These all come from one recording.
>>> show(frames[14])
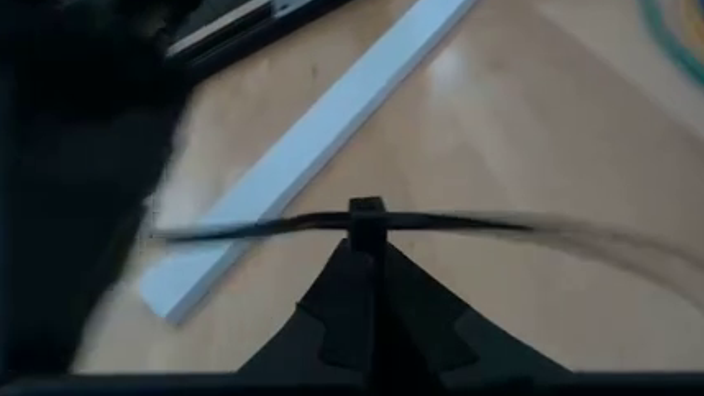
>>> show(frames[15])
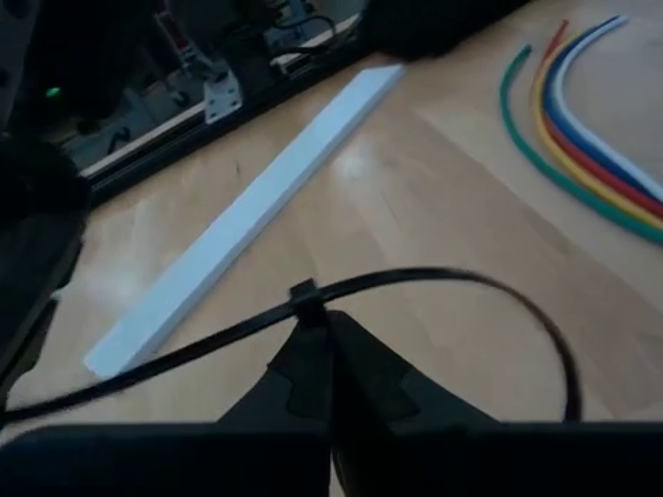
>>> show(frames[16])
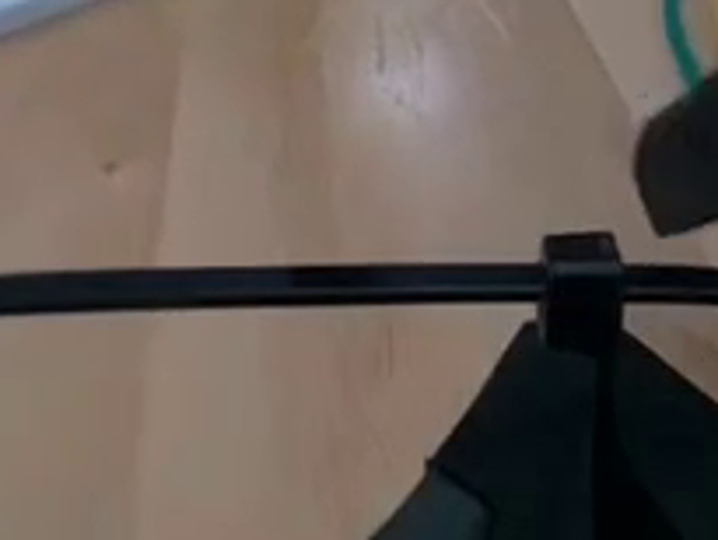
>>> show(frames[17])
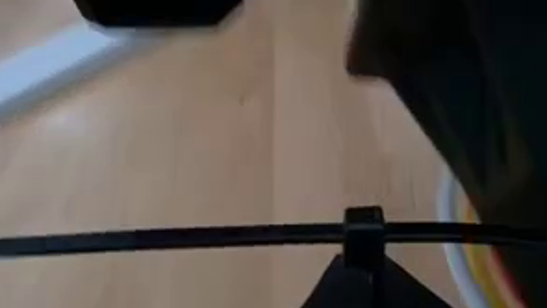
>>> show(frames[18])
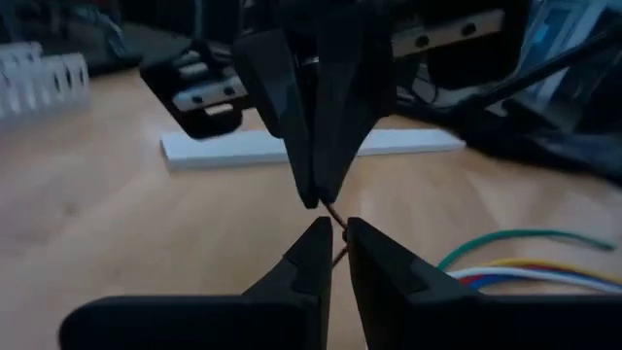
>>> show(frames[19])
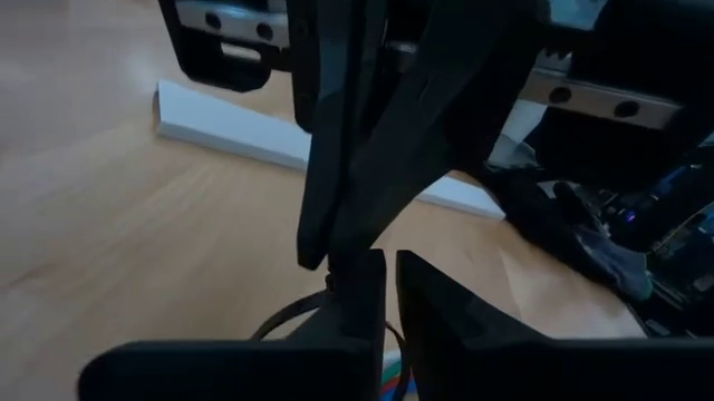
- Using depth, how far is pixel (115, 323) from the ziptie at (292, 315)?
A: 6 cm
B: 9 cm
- A
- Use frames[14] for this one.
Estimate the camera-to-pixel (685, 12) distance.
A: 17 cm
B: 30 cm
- B
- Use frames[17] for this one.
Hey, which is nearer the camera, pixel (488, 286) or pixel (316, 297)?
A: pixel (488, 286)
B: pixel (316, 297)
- B
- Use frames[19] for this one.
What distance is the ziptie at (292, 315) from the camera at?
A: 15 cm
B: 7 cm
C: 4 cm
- A
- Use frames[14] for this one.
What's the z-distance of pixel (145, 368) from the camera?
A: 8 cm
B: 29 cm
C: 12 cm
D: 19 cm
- B
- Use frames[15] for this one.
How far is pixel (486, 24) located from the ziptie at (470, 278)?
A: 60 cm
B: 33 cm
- B
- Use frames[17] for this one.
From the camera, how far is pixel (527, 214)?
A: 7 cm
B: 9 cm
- B
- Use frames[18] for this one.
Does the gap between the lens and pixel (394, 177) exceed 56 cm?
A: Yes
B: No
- B
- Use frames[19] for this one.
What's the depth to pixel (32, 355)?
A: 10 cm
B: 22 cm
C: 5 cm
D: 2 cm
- A
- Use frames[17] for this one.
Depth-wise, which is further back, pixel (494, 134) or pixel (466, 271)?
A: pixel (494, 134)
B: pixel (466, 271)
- B
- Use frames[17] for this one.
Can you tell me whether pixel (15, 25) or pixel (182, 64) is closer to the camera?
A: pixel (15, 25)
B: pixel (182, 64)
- B
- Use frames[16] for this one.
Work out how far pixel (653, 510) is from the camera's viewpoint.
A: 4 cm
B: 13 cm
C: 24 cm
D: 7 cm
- D
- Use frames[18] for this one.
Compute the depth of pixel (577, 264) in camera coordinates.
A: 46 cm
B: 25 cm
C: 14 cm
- B
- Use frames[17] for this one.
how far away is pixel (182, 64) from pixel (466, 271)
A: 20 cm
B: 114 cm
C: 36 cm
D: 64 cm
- A
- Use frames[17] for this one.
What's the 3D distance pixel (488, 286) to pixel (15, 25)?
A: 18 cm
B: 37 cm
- B
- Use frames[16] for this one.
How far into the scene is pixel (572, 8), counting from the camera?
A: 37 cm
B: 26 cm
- A
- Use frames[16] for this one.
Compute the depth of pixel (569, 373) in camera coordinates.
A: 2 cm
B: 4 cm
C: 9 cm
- C
